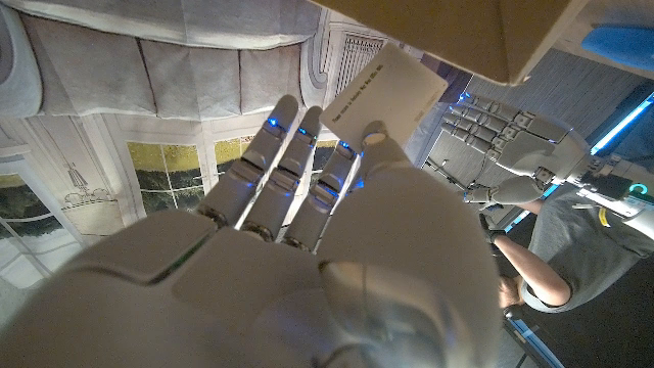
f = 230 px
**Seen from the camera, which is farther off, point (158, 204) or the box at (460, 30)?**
point (158, 204)

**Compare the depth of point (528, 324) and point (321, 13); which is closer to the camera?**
point (321, 13)

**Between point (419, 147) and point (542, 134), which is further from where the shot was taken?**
point (419, 147)

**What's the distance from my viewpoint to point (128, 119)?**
50.9 cm

